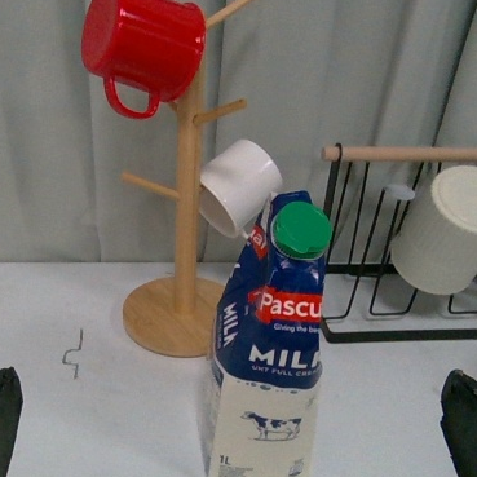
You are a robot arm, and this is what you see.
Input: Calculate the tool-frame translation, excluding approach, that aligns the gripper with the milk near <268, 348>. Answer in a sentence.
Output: Go 1.7 in to the right and 4.5 in down.
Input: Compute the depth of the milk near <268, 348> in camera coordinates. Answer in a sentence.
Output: It's about 11.3 in away.
